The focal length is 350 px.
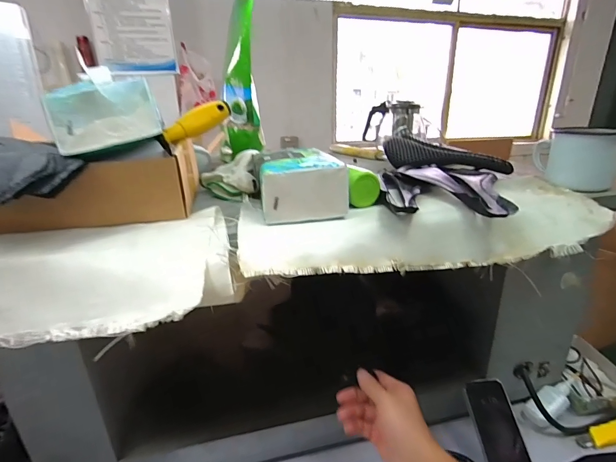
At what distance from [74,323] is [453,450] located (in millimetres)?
606

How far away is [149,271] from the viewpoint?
37.2 centimetres

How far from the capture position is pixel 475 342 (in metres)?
0.639

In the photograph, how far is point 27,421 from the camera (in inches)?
18.26

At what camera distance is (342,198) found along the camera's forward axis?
42.3 centimetres

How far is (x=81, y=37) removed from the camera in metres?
2.326

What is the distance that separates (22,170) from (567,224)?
24.98 inches

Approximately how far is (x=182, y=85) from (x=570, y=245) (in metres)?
2.400

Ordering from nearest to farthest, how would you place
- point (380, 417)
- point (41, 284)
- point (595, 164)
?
point (41, 284) < point (380, 417) < point (595, 164)

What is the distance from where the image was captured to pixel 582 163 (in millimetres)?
550

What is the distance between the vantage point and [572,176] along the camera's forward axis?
0.567 m

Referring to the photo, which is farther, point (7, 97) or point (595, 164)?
point (7, 97)

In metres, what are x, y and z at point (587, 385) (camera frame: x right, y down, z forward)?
(0.568, 0.314, 0.684)

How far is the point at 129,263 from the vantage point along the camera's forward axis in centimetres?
37.2

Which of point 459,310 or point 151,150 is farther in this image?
point 459,310

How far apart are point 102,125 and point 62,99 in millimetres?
44

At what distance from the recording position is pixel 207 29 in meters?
2.268

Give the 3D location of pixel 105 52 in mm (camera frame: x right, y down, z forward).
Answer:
(-1160, -1034, 2115)

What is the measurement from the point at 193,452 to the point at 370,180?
1.664 ft

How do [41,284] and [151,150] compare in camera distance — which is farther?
[151,150]

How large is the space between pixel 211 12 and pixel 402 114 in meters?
1.873

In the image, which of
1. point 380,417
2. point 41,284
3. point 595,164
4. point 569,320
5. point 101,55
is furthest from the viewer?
point 101,55

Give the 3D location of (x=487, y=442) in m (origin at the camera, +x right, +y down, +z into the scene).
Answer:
(0.298, 0.349, 0.566)
